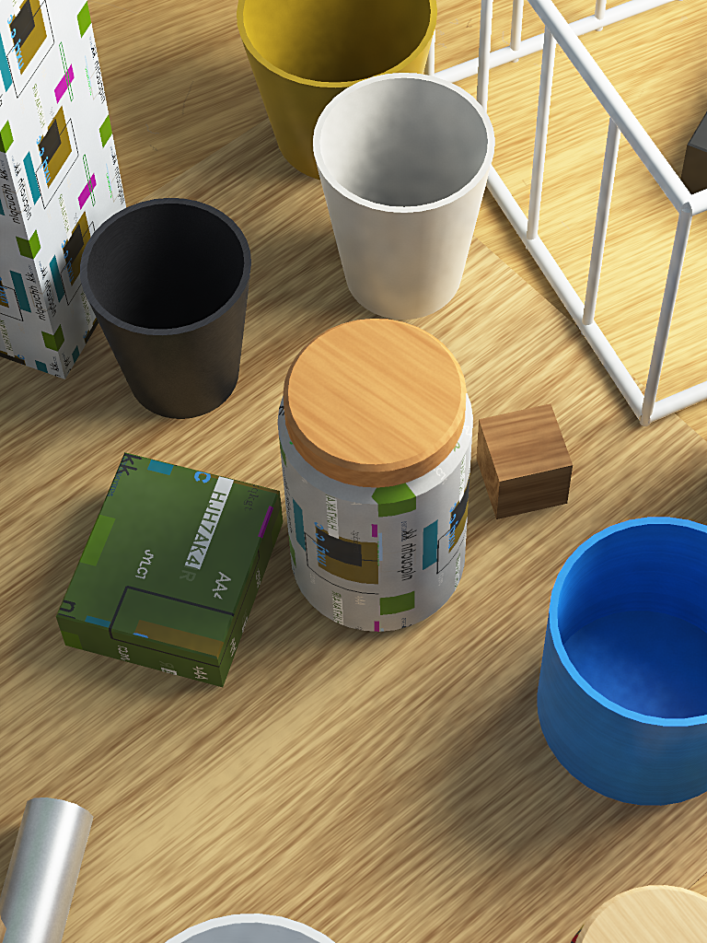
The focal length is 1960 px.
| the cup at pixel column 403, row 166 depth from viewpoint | 891 millimeters. |
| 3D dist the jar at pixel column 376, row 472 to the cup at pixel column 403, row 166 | 232 millimeters. |
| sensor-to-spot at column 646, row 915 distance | 618 millimeters. |
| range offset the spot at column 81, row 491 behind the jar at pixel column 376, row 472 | 147 millimeters. |
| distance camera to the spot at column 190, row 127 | 961 millimeters. |
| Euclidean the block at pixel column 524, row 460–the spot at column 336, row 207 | 135 millimeters. |
